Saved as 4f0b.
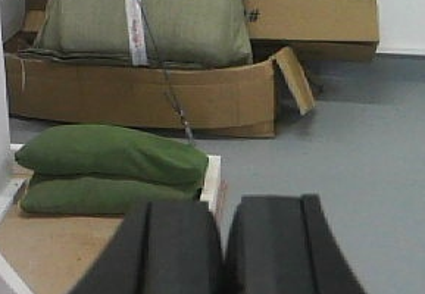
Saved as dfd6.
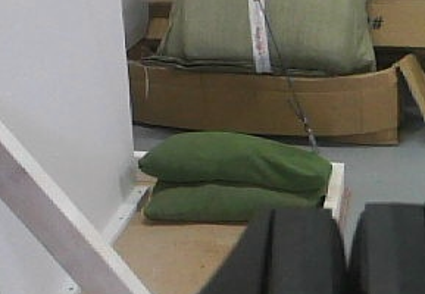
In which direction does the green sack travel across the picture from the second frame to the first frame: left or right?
Left.
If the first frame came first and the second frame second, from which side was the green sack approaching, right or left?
Left.
